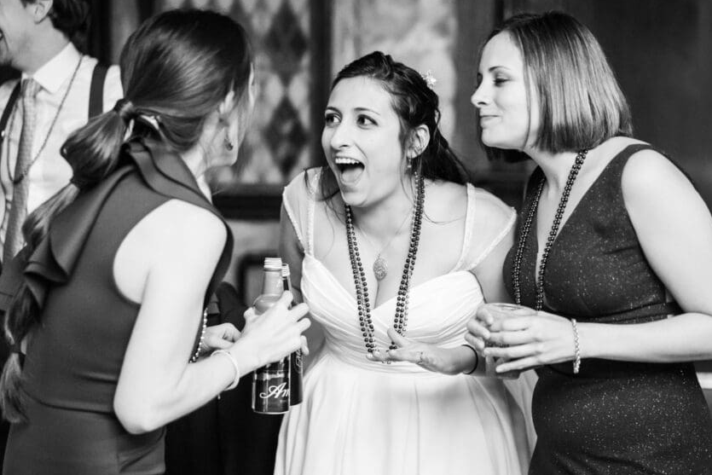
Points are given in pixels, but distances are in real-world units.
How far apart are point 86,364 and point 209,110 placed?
477 mm

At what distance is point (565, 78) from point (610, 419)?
744 millimetres

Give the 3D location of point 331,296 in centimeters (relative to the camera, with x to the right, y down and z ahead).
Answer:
(-6, 15, 242)

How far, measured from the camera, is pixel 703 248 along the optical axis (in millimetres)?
1805

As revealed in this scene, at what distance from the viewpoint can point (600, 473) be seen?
1.89m

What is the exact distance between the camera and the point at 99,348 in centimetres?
150

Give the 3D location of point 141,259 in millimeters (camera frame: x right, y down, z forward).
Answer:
(-339, 35, 1461)

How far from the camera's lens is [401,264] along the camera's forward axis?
8.03 feet

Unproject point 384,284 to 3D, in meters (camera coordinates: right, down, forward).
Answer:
(0.08, 0.12, 2.44)

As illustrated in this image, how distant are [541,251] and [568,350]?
32 cm

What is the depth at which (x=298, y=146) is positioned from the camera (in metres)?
4.64

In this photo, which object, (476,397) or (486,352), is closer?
(486,352)

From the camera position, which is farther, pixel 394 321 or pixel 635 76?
pixel 635 76

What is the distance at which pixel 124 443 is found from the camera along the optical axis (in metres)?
1.53

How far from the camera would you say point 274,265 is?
1.89 metres

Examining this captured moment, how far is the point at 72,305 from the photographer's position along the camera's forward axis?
1511 millimetres

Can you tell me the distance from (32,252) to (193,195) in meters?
0.31

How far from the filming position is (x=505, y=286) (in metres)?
2.36

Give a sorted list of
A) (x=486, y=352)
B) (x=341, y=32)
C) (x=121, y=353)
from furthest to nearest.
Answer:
(x=341, y=32) → (x=486, y=352) → (x=121, y=353)

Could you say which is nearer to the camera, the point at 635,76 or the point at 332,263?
the point at 332,263

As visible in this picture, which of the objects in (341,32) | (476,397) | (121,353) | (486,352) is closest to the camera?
(121,353)

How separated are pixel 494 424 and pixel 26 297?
49.1 inches

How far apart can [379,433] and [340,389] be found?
157mm
